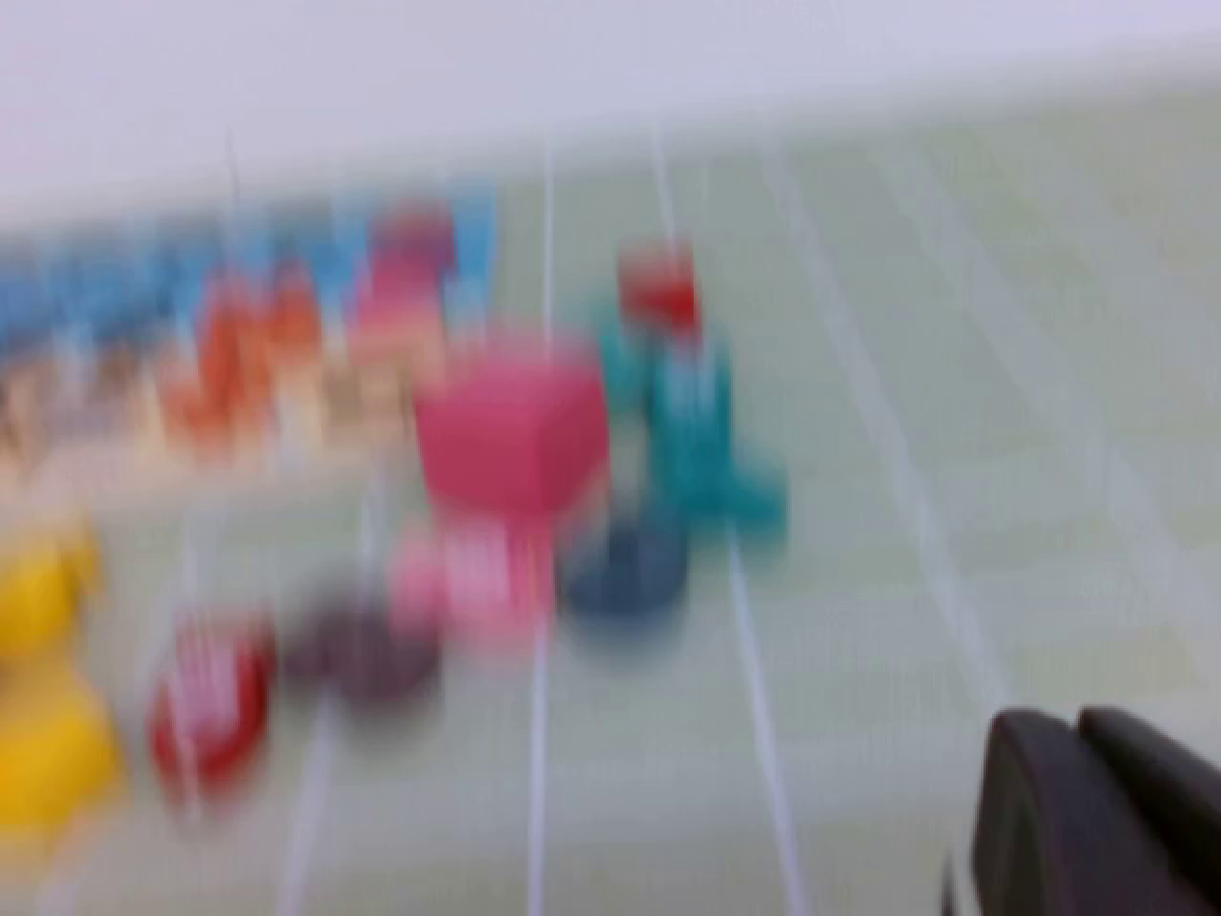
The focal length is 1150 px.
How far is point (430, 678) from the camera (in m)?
0.277
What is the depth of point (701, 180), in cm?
50.1
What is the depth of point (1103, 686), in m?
0.256
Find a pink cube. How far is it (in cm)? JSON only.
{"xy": [516, 439], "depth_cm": 29.6}
